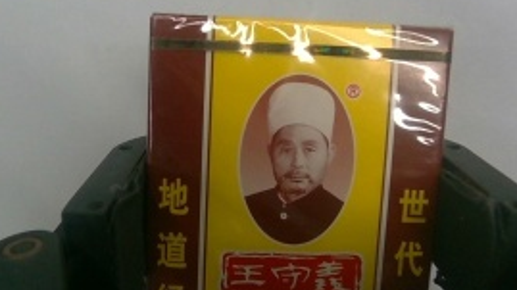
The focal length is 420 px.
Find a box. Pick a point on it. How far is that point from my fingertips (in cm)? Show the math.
Where the fingertips would meet: pixel (279, 172), depth ≈ 11.2 cm
Box: pixel (296, 104), depth ≈ 7.7 cm
Ahead = object depth - fingertip depth = 7.7 - 11.2 = -3.5 cm
Right of the fingertips ≈ 0.0 cm
Down from the fingertips ≈ -1.5 cm
Total distance = sqrt(ahead^2 + right^2 + down^2) = sqrt((-3.5)^2 + 0.0^2 + (-1.5)^2) = 3.8 cm
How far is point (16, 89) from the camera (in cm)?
13.1
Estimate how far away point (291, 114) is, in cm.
7.7
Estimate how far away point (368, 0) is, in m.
0.141
